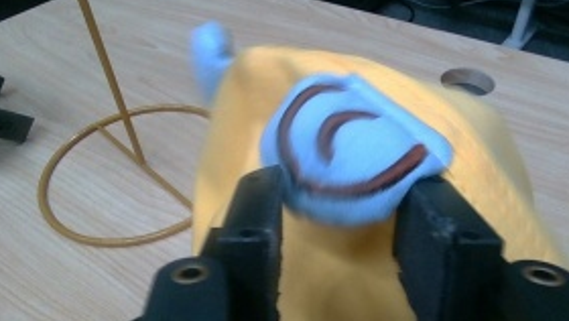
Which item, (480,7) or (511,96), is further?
(480,7)

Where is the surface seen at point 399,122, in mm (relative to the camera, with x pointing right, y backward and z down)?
(27, -106, -9)

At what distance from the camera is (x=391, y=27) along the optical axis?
51.1 cm

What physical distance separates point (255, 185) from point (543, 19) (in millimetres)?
2034

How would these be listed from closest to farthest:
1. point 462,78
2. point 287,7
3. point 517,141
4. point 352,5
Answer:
point 517,141 < point 462,78 < point 287,7 < point 352,5

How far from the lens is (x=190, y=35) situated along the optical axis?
524mm

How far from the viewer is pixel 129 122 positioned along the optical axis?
326mm

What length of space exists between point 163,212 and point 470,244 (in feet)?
0.909

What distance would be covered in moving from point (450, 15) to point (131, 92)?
1681 millimetres

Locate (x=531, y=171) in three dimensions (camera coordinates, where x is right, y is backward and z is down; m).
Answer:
(0.188, -0.331, 0.009)

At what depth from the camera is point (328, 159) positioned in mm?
104

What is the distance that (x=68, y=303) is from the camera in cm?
27.0

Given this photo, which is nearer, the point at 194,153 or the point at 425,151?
the point at 425,151

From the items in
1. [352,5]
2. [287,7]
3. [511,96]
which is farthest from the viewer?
[352,5]

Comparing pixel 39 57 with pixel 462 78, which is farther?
pixel 39 57

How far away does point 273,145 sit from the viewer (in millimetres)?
119

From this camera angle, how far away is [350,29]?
0.514 meters

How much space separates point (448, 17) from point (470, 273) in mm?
1935

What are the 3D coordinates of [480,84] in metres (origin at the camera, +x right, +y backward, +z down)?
(0.187, -0.420, -0.072)

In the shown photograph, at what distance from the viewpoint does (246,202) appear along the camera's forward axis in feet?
0.286

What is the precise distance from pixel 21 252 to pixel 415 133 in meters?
0.297

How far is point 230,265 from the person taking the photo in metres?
0.073

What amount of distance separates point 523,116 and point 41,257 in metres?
0.393
